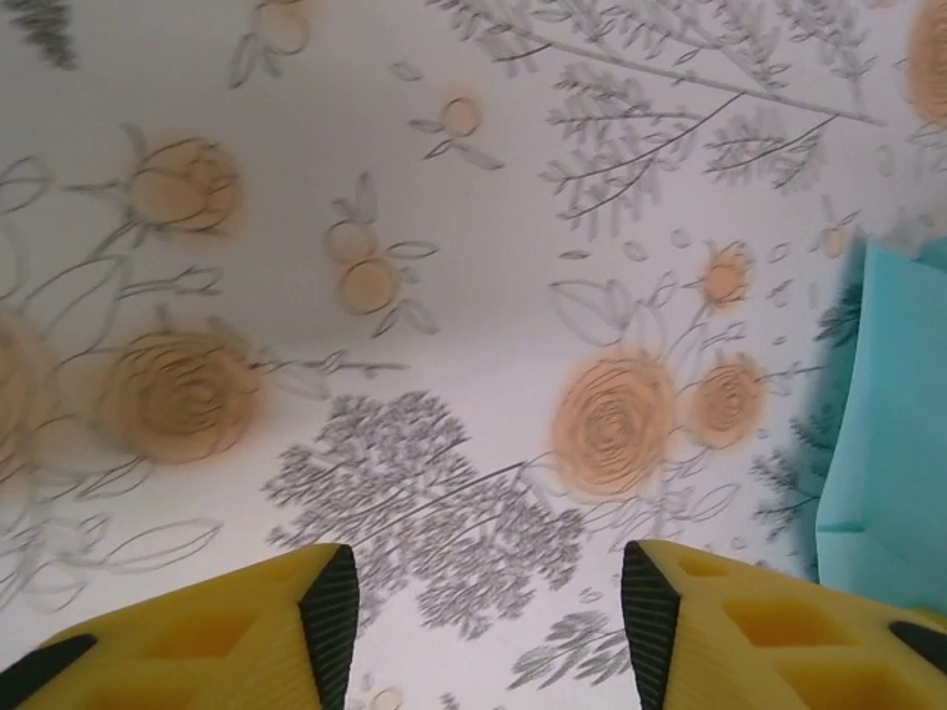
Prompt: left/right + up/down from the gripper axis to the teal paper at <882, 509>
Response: right: 140mm and down: 64mm

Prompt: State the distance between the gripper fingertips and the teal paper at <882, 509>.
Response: 178mm

